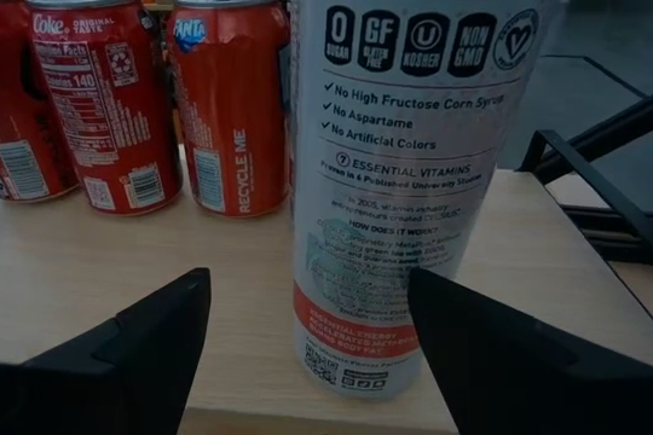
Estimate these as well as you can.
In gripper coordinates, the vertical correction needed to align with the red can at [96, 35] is 3.0 inches up.
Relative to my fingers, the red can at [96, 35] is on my left.
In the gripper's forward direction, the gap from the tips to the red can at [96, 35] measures 4.2 inches.
